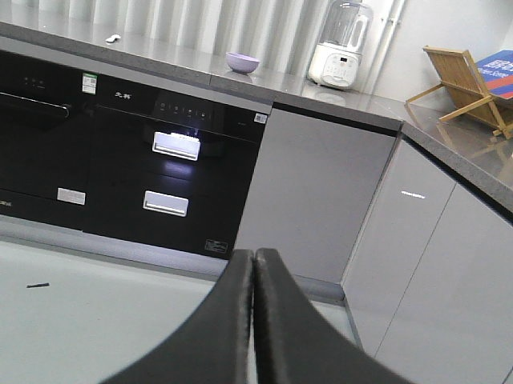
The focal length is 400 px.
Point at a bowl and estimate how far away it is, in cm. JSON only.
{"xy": [241, 63], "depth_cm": 150.0}
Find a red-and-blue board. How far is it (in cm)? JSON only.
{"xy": [495, 68], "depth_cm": 175.0}
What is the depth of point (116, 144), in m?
1.460
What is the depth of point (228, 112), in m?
1.419
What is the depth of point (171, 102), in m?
1.402
